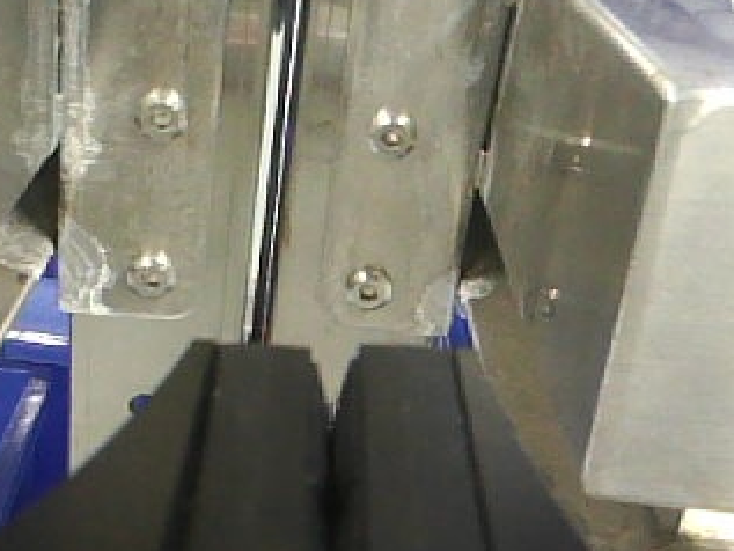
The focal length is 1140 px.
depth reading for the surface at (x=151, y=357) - 33.2 centimetres
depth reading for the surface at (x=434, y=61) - 28.4 centimetres
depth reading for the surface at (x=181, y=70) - 28.3 centimetres
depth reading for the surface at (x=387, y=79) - 28.6 centimetres
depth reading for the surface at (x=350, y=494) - 8.7 centimetres
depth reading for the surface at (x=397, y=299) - 32.5 centimetres
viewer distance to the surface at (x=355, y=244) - 30.9 centimetres
